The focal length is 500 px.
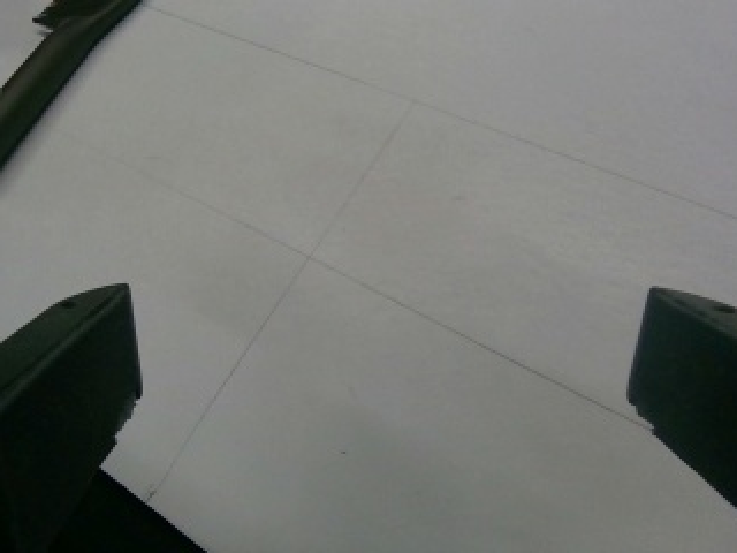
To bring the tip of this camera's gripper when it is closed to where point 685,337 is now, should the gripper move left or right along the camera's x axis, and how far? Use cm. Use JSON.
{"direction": "right", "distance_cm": 4.9}

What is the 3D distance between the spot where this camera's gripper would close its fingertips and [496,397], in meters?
0.087

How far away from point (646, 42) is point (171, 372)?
25.9cm

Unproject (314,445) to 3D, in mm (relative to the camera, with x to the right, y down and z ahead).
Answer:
(-19, 60, 176)

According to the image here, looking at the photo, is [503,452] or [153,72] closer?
[503,452]

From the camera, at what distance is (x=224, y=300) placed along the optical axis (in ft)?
0.658

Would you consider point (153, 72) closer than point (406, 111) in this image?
No

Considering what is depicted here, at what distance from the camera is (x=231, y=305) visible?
20.0 cm

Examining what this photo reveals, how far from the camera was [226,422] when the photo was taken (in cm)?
18.1

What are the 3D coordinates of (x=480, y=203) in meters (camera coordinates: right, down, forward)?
(0.046, -0.030, 0.212)

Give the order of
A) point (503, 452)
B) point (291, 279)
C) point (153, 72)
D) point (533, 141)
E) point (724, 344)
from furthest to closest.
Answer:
point (153, 72) → point (533, 141) → point (291, 279) → point (503, 452) → point (724, 344)

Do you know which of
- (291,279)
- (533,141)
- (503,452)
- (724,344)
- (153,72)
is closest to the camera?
(724,344)

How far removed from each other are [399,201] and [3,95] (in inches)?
7.97

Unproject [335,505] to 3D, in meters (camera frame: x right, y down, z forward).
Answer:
(-0.011, 0.077, 0.168)

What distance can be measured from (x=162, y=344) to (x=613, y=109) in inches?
8.59

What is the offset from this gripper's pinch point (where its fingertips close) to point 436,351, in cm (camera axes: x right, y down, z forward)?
(2.4, 1.9, 7.5)

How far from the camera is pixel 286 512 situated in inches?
6.61

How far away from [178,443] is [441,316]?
0.356 ft

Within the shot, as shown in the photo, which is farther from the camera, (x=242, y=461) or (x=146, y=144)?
(x=146, y=144)

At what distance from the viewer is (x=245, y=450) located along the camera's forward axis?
17.7cm

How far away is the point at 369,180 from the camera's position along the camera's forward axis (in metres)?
0.220

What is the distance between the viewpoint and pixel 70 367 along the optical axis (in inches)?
2.74

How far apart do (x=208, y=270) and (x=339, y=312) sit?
59 millimetres

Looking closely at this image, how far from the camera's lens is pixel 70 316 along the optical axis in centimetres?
7.7

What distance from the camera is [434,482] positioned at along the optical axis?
0.170m

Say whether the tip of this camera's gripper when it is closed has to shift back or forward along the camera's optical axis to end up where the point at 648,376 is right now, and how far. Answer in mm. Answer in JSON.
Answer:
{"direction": "back", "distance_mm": 23}

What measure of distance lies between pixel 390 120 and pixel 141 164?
4.72 inches
